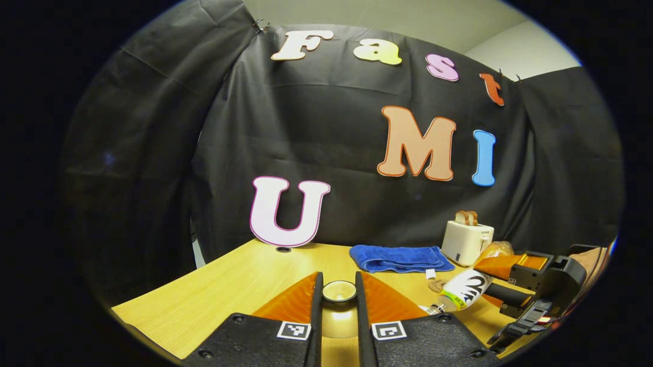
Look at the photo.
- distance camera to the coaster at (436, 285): 0.359 metres.
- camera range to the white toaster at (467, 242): 0.477 metres.
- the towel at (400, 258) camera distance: 0.533 metres.
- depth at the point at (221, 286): 0.301 metres.
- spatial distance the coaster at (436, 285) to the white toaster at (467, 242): 0.234 metres.
